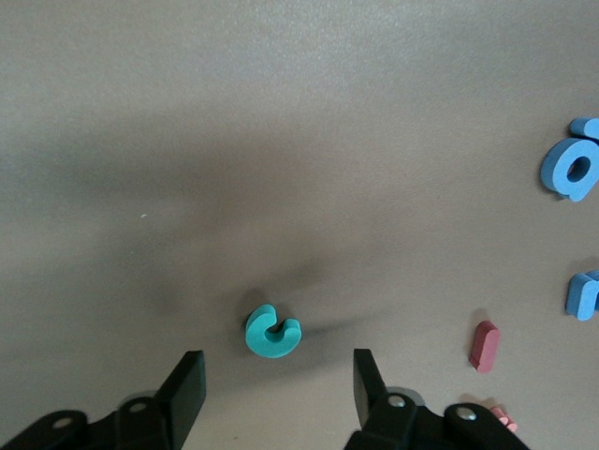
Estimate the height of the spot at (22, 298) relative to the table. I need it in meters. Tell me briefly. It's 0.000 metres up.
